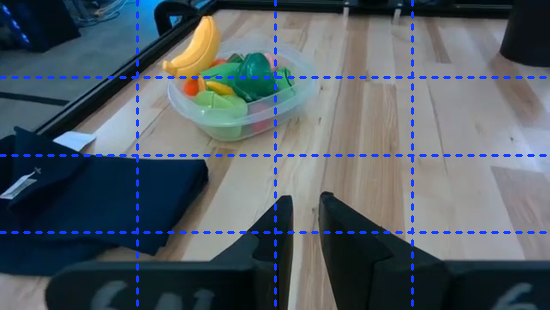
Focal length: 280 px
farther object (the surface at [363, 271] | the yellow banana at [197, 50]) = The yellow banana at [197, 50].
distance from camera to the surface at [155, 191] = 25.4 cm.
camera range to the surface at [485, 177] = 27.2 cm.
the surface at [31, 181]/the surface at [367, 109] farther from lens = The surface at [367, 109].
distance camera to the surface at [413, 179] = 27.4 cm.
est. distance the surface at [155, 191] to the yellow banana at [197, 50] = 18.7 cm.
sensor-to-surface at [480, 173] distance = 27.6 cm.
